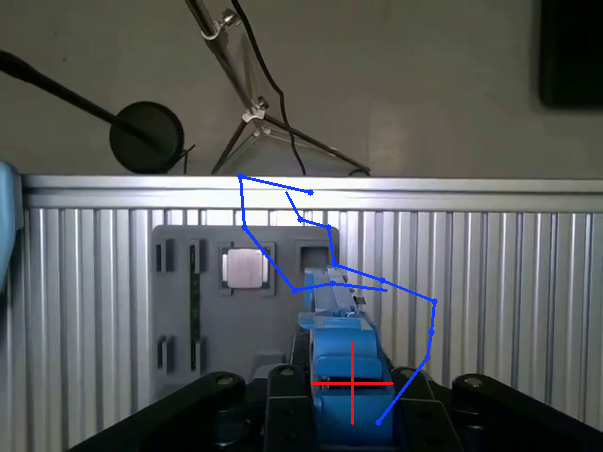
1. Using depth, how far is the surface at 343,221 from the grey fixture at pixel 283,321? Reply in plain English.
Straight line: 12.9 cm.
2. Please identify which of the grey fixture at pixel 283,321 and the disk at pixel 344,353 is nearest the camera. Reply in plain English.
That's the disk.
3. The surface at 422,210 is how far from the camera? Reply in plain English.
The depth is 42.2 cm.
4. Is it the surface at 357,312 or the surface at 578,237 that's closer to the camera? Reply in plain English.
The nearer one is the surface at 357,312.
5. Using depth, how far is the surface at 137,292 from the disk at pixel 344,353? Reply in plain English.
About 36.1 cm apart.
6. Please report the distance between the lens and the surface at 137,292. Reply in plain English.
Somewhere near 41.6 cm.
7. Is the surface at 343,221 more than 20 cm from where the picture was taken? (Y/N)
Y.
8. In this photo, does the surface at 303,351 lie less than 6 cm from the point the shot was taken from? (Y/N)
N.
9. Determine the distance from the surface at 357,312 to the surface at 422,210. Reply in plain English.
I get 30.6 cm.
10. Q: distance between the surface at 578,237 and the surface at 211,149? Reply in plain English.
It comes to 103.2 cm.
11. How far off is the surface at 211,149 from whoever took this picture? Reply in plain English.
121.0 cm from the camera.
